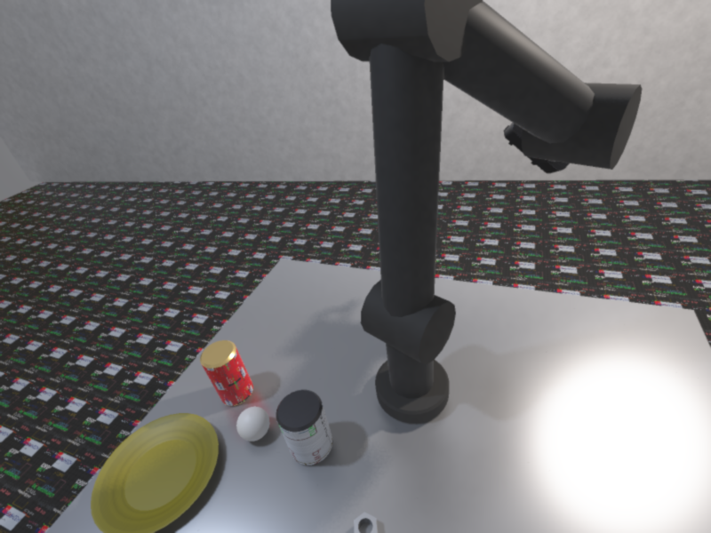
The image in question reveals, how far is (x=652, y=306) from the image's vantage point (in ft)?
2.68

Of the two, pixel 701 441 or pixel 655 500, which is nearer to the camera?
pixel 655 500

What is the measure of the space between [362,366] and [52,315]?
2.24m

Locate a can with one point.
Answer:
[305, 426]

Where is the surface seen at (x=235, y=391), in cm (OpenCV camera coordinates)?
(-22.7, 23.7, 71.9)

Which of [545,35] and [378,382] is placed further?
[545,35]

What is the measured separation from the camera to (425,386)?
25.88 inches

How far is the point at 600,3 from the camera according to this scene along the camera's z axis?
2.12 m

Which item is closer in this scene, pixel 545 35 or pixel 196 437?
pixel 196 437

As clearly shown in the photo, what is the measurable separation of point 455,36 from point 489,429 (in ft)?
1.92

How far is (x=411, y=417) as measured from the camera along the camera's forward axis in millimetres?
653

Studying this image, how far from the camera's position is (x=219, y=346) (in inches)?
27.82

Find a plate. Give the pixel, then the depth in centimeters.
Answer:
(155, 474), 64.6 centimeters

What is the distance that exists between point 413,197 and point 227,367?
46.2 cm

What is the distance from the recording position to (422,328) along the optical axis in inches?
21.05

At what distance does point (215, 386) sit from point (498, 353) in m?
0.56

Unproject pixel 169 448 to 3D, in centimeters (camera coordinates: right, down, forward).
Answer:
(-33.6, 32.8, 68.3)

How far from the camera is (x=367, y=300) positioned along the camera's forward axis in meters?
0.60

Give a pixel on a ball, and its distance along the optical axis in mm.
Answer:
(252,424), 648 mm

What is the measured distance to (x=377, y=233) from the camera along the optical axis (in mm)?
2461
